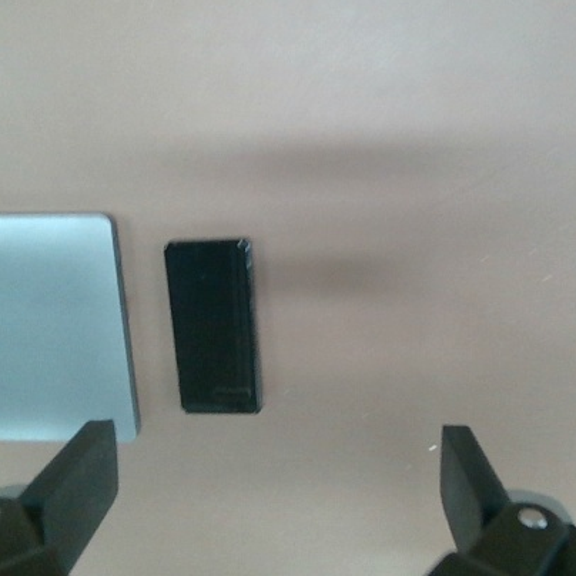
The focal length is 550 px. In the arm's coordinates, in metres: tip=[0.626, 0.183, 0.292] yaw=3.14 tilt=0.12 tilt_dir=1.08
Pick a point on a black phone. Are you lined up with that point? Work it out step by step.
Black phone: at (208, 273)
Going straight down, the gripper lands at: (325, 229)
Error right in the image ≈ -0.097 m
Error up in the image ≈ -0.035 m
Image right, in the arm's axes = (cos(yaw), sin(yaw)) = (cos(3.14), sin(3.14)) = (-1.000, 0.002)
Image up, in the arm's axes = (-sin(yaw), cos(yaw)) = (-0.002, -1.000)
Move = error right * image right + error up * image up = -0.097 * (-1.000, 0.002) + (-0.035) * (-0.002, -1.000) = (0.097, 0.035) m
New position = tip + move = (0.626, 0.183) + (0.097, 0.035) = (0.723, 0.218) m
Length of the move = sqrt(0.097^2 + 0.035^2) = 0.103 m
Lined up (within 0.02 m)? 0.103 >= 0.02, so no
